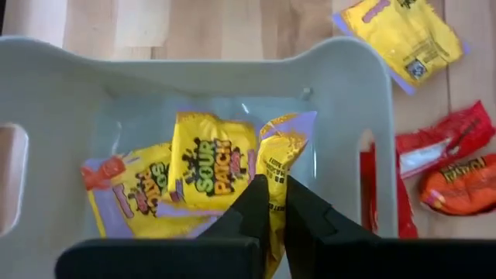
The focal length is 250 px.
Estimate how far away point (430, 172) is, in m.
0.174
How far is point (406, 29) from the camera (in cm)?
17.5
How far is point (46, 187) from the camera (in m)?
0.152
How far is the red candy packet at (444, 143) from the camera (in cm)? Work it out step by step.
Real size ~ 2.8 cm
Edges: (436, 124), (452, 162)
Size in the image = sqrt((452 - 436)**2 + (162 - 124)**2) = 41 px
Distance from the camera = focal length * real size / size in the image = 250 * 2.8 / 41 = 17.1 cm
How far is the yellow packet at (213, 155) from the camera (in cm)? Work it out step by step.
Real size ~ 6.0 cm
Edges: (205, 209), (219, 119)
Size in the image = sqrt((219 - 205)**2 + (209 - 119)**2) = 91 px
Distance from the camera = focal length * real size / size in the image = 250 * 6.0 / 91 = 16.5 cm
